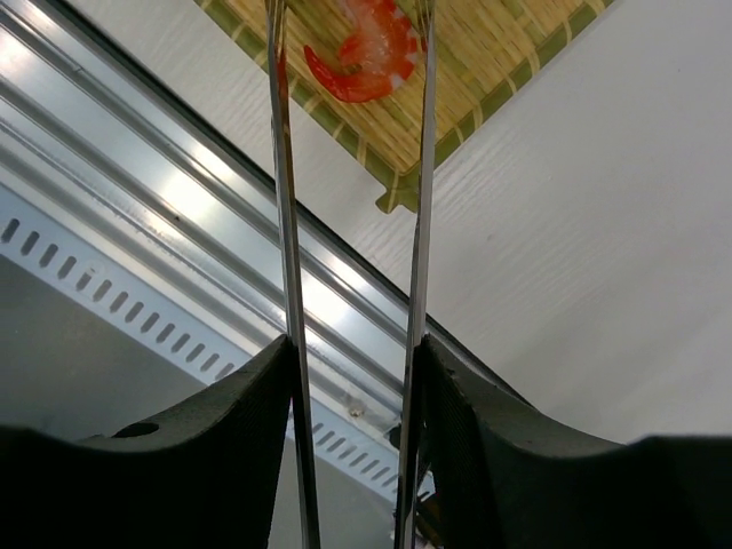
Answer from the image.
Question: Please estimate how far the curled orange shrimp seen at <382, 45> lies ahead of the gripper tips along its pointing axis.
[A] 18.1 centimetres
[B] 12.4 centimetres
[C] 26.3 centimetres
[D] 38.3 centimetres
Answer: B

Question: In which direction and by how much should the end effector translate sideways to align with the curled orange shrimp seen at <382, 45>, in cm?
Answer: right 1.1 centimetres

